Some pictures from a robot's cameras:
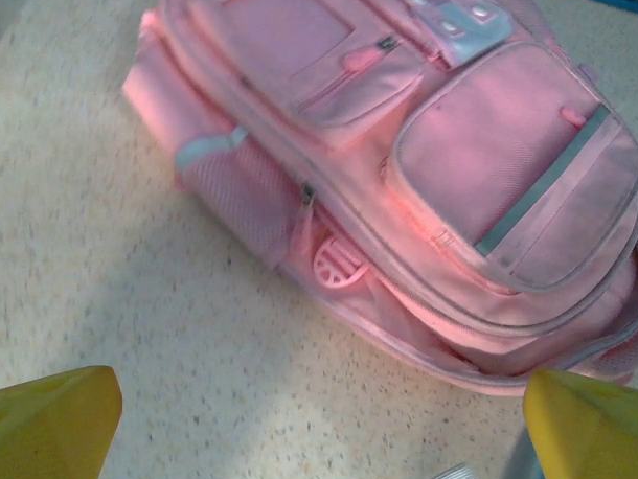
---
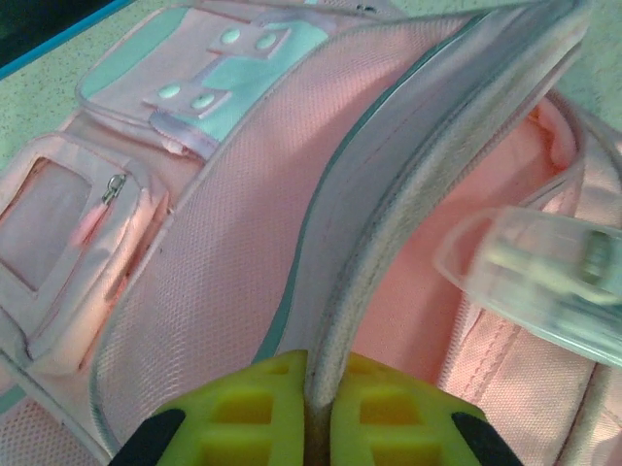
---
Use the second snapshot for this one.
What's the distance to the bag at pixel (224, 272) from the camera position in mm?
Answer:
It's about 163 millimeters away.
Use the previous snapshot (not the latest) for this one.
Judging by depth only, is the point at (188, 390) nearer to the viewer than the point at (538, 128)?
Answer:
Yes
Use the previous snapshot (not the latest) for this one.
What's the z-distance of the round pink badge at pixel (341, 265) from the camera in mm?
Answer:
Around 267 millimeters.
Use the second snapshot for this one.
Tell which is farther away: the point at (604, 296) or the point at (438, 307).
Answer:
The point at (438, 307) is further away.
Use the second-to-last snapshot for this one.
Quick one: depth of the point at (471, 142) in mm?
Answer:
Close to 277 millimeters.
